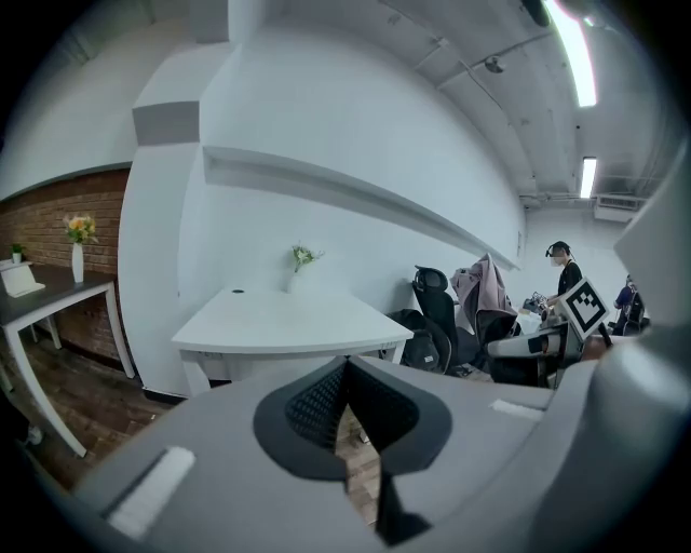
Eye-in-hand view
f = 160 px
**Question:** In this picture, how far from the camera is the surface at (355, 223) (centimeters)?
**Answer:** Approx. 106.0 cm

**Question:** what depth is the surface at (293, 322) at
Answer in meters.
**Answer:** Approx. 0.554 m

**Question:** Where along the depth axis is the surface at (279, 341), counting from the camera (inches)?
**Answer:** Approx. 16.2 in

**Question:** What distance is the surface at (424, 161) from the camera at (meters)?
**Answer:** Approx. 1.036 m

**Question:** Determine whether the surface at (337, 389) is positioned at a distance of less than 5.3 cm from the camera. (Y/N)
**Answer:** N

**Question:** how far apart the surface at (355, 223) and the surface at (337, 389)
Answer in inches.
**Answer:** Approx. 41.8 in

